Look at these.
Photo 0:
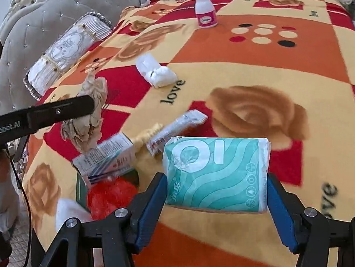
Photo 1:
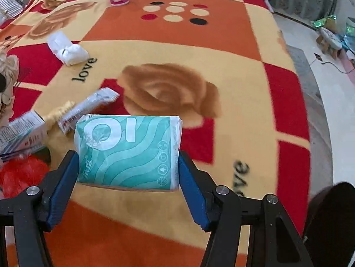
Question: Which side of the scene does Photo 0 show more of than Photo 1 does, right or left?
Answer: left

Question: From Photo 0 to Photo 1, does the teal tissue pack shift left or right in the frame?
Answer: left

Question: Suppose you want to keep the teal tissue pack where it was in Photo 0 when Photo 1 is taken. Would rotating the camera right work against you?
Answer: yes

